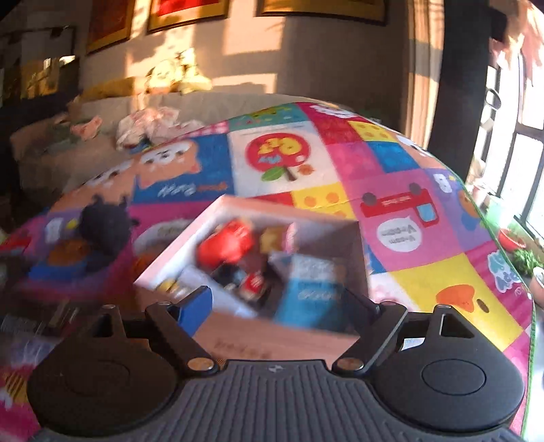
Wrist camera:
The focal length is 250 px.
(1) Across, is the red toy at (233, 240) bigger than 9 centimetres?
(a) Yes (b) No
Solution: (b) No
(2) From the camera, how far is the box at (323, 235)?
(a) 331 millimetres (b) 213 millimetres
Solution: (a) 331 millimetres
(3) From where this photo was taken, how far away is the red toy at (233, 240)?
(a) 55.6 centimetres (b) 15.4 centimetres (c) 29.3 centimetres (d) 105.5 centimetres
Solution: (c) 29.3 centimetres
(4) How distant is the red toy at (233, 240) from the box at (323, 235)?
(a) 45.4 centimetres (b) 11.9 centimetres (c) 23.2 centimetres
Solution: (b) 11.9 centimetres
